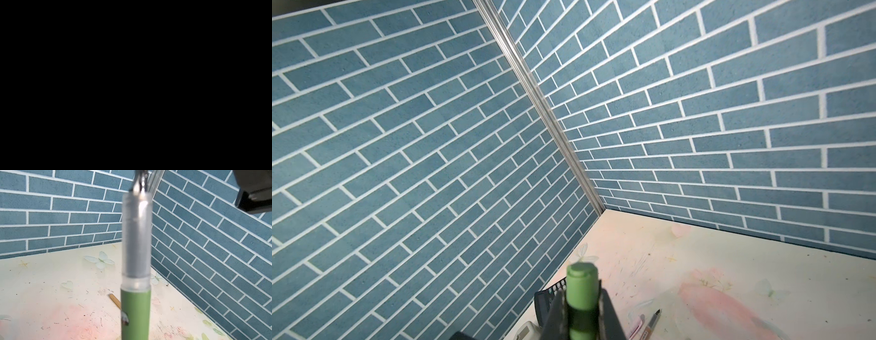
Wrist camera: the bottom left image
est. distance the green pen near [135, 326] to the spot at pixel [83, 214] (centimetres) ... 58.1
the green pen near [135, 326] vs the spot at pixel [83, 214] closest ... green pen near [135, 326]
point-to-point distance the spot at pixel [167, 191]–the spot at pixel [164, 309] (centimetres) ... 46.2
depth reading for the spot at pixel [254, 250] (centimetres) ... 57.7
